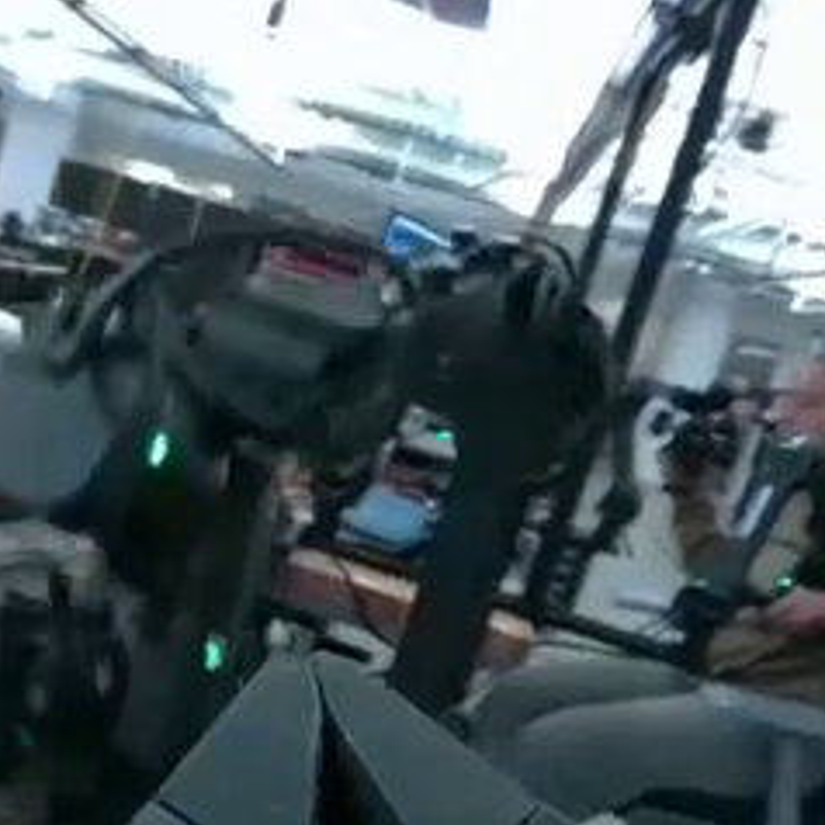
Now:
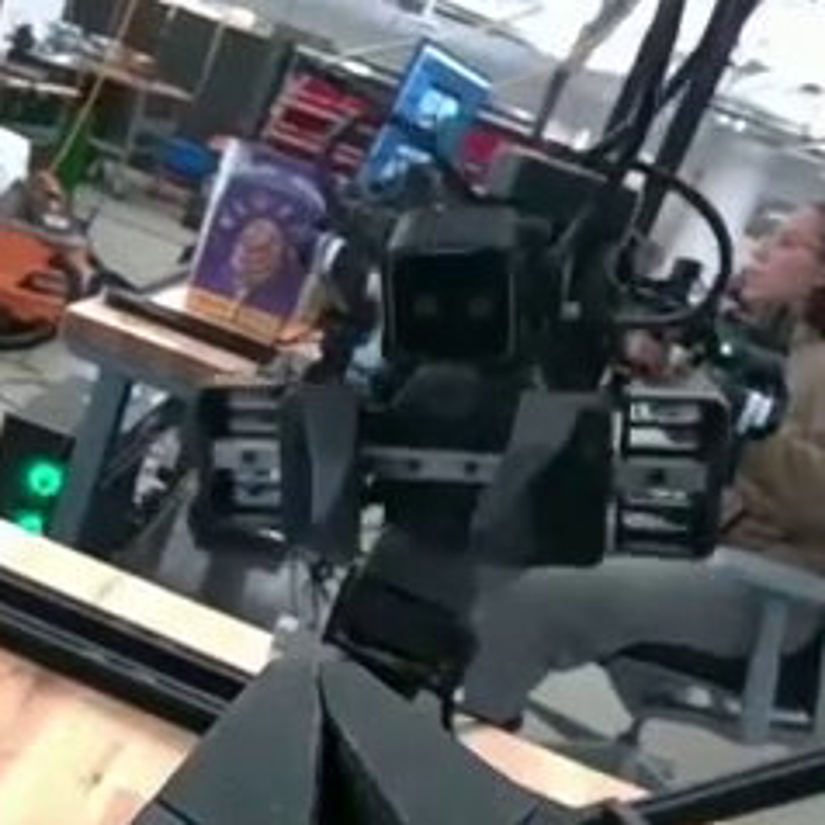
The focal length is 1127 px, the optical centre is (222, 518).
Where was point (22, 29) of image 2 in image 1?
[11, 214]
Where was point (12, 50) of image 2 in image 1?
[2, 234]
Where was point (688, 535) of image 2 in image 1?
moved
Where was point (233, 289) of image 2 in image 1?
hidden
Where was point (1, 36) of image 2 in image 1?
out of view
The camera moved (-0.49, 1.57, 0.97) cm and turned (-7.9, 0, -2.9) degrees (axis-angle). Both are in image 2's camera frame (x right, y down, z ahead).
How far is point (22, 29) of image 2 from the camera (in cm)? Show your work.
In image 1: (11, 214)
Lens distortion: small
Corrected for the turn = (11, 214) rotated by (7.9, 0, 2.9) degrees = (21, 29)
Parallax in x = 21 − 22 = -1 px, too small to triangulate
Depth ≈ 525.5 cm
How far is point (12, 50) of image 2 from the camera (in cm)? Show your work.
In image 1: (2, 234)
Lens distortion: small
Corrected for the turn = (2, 234) rotated by (7.9, 0, 2.9) degrees = (11, 50)
Parallax in x = 11 − 12 = -1 px, too small to triangulate
Depth ≈ 527.5 cm
